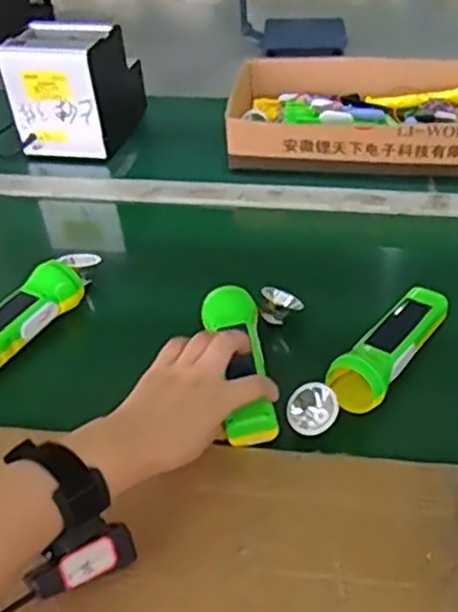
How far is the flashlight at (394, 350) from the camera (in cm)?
64.0
